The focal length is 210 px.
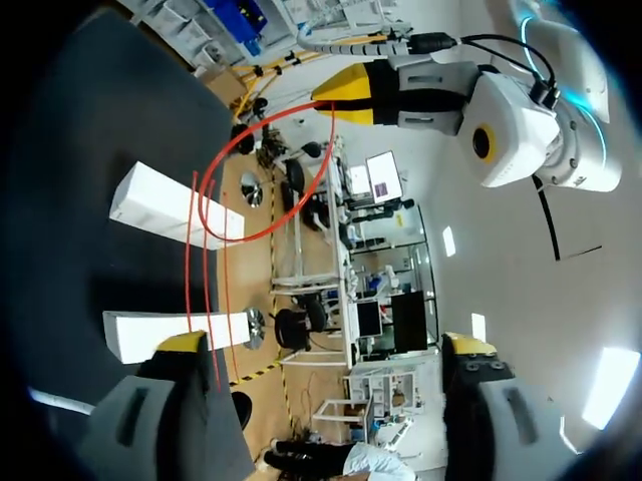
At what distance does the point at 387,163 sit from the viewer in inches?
90.52

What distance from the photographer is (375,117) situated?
0.490 ft

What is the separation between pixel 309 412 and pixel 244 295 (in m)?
1.909

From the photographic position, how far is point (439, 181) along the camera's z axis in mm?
4019

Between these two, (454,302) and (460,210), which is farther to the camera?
(454,302)

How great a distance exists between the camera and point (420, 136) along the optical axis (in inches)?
117.34

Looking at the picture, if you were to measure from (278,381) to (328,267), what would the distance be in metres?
2.567

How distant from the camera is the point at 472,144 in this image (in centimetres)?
11.8

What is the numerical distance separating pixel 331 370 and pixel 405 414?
222.3 centimetres

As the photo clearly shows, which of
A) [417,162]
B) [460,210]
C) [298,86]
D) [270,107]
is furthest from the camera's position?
[417,162]

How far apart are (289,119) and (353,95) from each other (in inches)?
111.87

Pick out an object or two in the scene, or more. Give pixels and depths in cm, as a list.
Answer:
- blocks [166, 205]: 25.3 cm

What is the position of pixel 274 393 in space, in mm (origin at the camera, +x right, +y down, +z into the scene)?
(-504, 1443, 1644)

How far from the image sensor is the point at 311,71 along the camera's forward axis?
1.728m

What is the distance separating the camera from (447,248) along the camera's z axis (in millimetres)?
4144

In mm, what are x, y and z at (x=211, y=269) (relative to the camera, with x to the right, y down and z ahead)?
(-280, 59, 459)

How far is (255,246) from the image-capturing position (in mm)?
1939

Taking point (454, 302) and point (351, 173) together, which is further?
point (454, 302)
